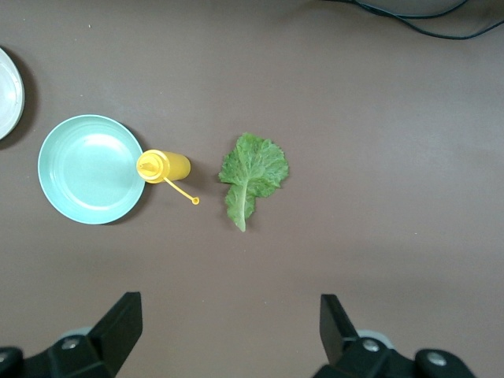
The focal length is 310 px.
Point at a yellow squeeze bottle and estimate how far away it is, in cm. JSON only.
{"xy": [158, 165], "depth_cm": 41.9}
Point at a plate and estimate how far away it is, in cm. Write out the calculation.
Location: (91, 183)
Endpoints: (85, 115), (96, 224)
Size in the image = √((96 − 85)² + (224 − 115)²) = 110 px
True size ≈ 19.9 cm
Distance from the camera = focal length × true size ÷ size in the image = 310 × 19.9 ÷ 110 = 56.1 cm
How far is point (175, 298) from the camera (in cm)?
59.3
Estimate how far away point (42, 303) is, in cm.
59.7
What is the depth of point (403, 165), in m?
0.57
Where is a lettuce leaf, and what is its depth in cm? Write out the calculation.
Location: (256, 167)
Endpoints: (226, 204), (274, 143)
Size in the image = √((274 − 226)² + (204 − 143)²) = 78 px
True size ≈ 14.1 cm
Distance from the camera = focal length × true size ÷ size in the image = 310 × 14.1 ÷ 78 = 56.0 cm
